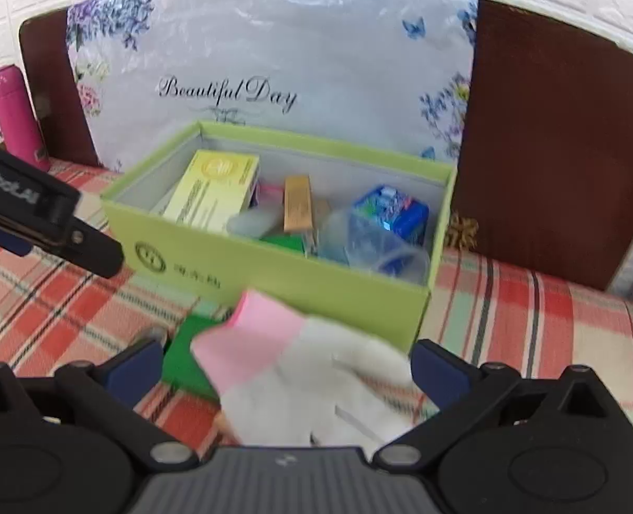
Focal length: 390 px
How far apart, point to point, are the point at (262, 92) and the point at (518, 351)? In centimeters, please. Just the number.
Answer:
32.5
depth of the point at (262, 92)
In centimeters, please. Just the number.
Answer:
34.7
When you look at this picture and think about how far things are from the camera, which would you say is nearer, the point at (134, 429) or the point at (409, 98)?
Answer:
point at (134, 429)
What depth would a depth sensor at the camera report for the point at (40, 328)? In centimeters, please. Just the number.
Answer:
29.1
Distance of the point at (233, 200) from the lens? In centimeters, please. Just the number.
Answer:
32.4
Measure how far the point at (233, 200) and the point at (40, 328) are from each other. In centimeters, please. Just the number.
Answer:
22.1
